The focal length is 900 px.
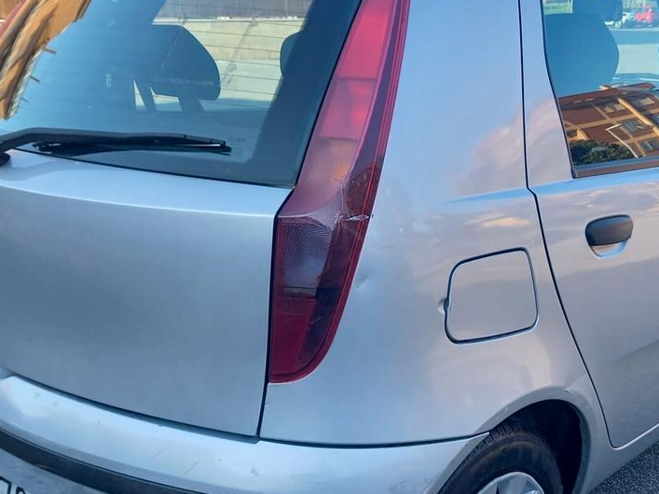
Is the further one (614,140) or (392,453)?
(614,140)

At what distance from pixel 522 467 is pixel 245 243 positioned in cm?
85

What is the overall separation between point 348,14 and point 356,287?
56cm

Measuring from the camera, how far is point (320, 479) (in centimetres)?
165

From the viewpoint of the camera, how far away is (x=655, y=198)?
2.28 meters

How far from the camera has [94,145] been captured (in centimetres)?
198

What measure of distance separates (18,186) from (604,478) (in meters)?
1.67

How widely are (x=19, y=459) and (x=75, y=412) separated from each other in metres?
0.20

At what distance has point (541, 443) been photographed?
2064 millimetres

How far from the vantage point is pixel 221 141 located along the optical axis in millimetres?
1837

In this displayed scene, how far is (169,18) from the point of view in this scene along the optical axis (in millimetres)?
2183

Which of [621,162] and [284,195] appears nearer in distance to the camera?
[284,195]

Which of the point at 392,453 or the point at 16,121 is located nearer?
the point at 392,453

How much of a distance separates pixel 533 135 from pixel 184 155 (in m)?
0.76

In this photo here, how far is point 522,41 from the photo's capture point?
203 centimetres

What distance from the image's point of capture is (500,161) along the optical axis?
1.91 metres

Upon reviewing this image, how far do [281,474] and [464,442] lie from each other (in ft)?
1.28

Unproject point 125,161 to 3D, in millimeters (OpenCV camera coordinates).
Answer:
(-415, -172, 1910)

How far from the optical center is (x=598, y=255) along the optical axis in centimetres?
209

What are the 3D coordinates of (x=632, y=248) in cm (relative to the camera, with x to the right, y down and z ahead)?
(75, 0, 220)

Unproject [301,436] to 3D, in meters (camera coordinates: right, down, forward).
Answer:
(-0.05, 0.35, 1.67)
